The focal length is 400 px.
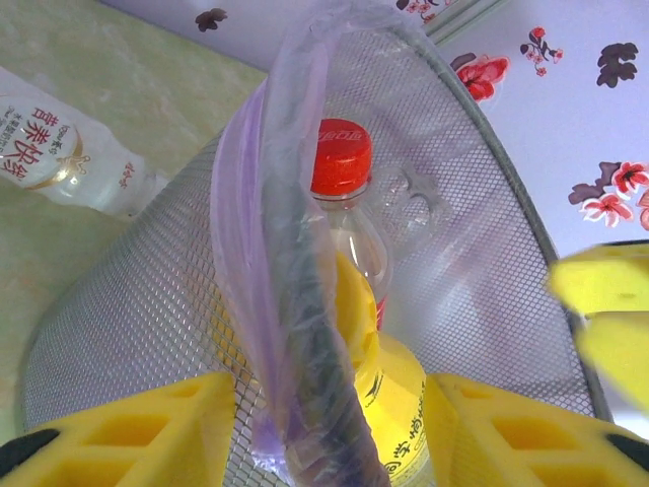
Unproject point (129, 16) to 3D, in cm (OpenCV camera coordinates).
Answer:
(-21.3, -24.7, 43.0)

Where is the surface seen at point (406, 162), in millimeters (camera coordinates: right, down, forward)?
(53, -52, 258)

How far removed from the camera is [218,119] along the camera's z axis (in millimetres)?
482

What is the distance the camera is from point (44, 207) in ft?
0.98

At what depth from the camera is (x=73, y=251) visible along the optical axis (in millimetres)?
306

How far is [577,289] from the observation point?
18.5 centimetres

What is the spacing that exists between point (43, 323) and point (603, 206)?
0.64 metres

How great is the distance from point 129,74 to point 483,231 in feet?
1.22

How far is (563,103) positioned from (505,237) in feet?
1.38

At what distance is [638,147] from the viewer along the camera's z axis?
518 millimetres

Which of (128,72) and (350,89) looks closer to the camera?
(350,89)

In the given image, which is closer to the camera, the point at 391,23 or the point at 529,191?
the point at 391,23

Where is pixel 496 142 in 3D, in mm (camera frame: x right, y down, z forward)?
(108, -63, 250)

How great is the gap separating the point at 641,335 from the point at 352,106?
0.547 feet

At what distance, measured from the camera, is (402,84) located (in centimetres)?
22.0

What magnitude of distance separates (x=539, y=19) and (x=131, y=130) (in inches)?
22.76

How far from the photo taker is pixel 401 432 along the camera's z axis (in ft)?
0.47

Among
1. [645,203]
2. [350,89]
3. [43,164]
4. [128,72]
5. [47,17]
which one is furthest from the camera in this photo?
[645,203]

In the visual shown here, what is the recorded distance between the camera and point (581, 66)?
1.800 ft

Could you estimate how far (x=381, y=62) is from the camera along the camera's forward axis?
203 millimetres

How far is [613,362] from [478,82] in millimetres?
598

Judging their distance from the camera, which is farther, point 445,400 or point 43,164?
point 43,164

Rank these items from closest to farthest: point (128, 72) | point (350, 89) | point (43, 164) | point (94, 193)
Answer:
point (350, 89) < point (43, 164) < point (94, 193) < point (128, 72)
